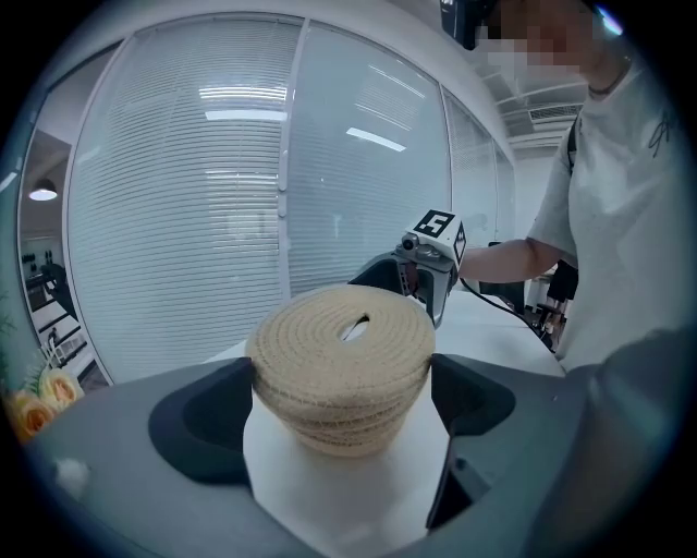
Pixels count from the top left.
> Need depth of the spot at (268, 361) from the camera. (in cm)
around 9.4 cm
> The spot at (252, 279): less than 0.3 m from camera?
no
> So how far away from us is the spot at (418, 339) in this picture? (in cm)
around 10.4 cm
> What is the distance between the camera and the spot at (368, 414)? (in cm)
around 7.9 cm
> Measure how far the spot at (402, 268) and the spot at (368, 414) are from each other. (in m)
around 0.231 m
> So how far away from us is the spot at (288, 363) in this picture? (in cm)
around 9.4 cm
